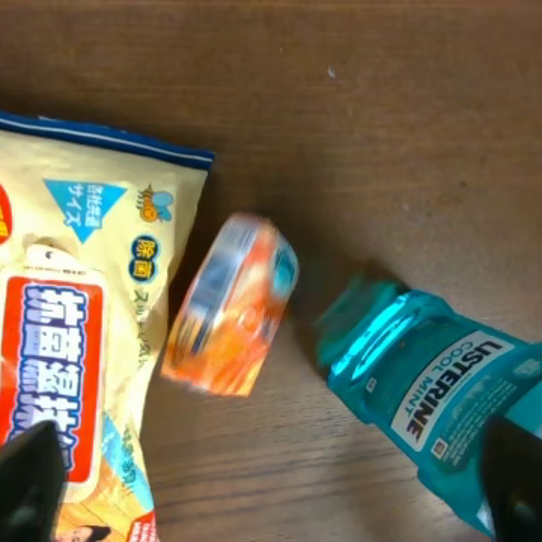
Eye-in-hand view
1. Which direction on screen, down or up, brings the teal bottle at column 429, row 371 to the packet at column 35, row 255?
Up
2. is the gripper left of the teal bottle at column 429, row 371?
Yes
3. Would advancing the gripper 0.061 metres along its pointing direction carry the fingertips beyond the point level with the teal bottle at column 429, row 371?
No
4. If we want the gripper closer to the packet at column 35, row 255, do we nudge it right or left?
Left
